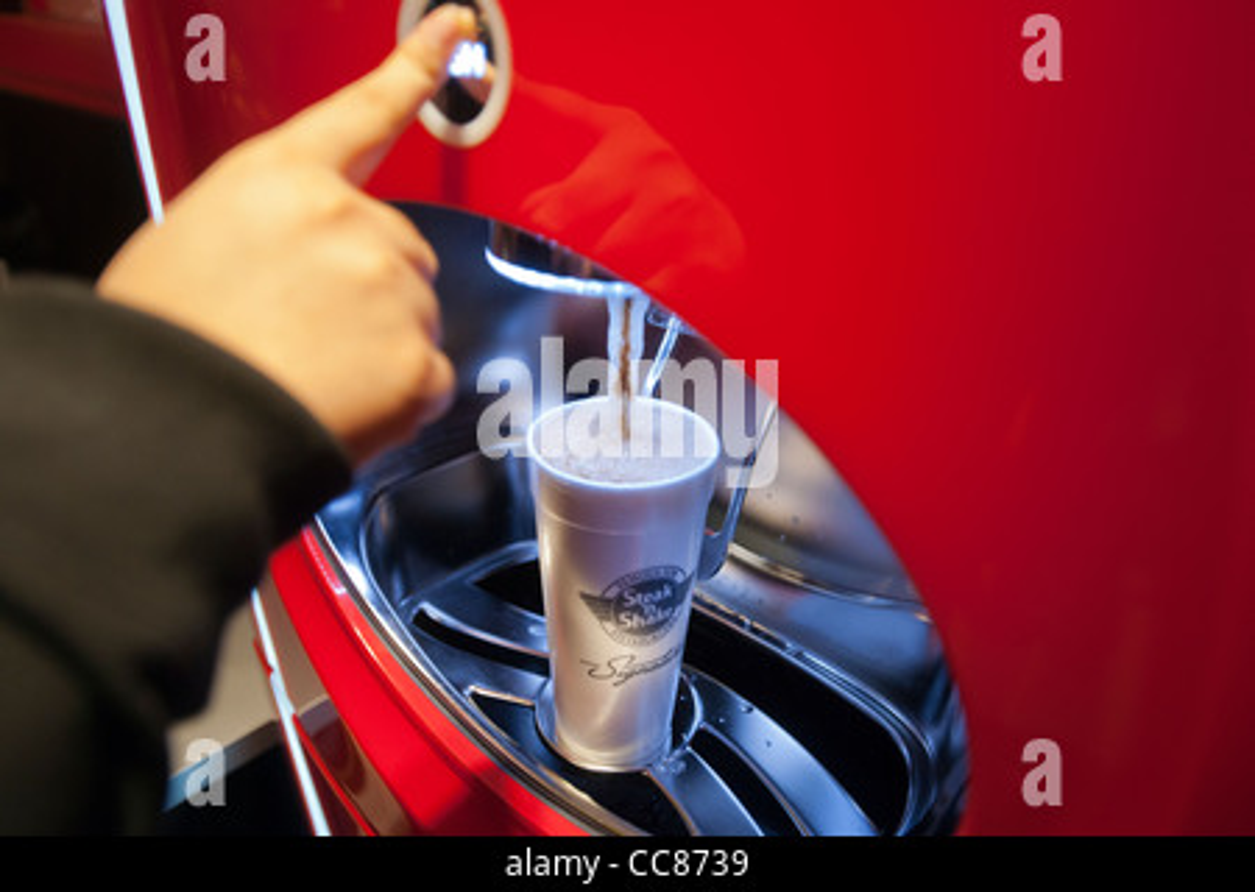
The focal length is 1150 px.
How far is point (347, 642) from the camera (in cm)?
64.8
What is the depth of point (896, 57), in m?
0.389
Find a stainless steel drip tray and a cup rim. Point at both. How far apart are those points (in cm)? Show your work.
Stainless steel drip tray: at (723, 709), depth ≈ 64.7 cm
Cup rim: at (628, 483), depth ≈ 51.8 cm
Offset in the image plane ≈ 14.2 cm
Depth offset = 64.7 - 51.8 = 12.9 cm
Distance = √(offset in the image plane² + depth offset²) = √(14.2² + 12.9²) = 19.2 cm
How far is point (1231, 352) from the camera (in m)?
0.382
